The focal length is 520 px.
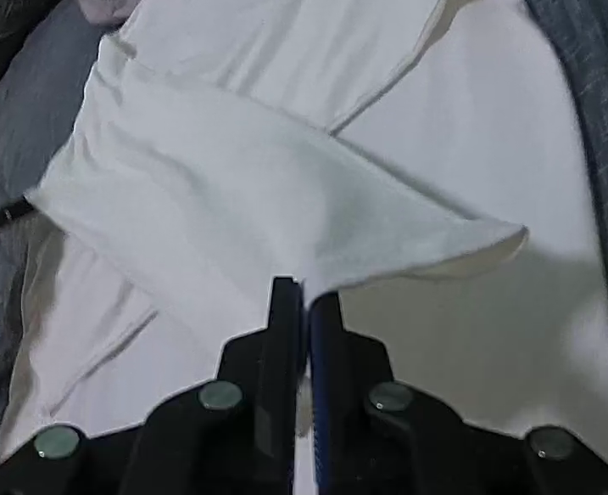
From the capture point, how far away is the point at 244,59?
13.19 inches

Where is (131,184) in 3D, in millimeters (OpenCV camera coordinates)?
(-122, -42, 353)

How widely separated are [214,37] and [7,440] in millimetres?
386

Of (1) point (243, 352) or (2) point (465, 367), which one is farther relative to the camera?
(2) point (465, 367)

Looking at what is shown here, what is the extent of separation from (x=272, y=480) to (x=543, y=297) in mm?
129

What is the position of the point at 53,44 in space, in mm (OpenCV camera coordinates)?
(-405, -311, 719)

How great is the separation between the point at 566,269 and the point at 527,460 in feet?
0.372

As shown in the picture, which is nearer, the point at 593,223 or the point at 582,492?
the point at 582,492

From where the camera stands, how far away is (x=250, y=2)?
36.8 cm

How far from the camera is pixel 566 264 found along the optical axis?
0.164m

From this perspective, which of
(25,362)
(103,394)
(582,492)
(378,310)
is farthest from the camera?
(25,362)

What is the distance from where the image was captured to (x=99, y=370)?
0.329 m

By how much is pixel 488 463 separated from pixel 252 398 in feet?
0.132

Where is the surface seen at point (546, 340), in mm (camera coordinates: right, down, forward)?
(80, 34, 160)

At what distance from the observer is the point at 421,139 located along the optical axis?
23.0 cm

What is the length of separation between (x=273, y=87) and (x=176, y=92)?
97mm

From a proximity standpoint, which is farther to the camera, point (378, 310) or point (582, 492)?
point (378, 310)

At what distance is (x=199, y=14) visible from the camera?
16.29 inches

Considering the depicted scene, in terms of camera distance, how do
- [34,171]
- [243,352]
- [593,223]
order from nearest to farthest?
1. [243,352]
2. [593,223]
3. [34,171]

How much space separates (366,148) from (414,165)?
0.031 meters

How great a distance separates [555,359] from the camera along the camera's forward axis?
15.5 centimetres

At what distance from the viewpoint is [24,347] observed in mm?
412

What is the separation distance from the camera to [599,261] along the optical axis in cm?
15.5
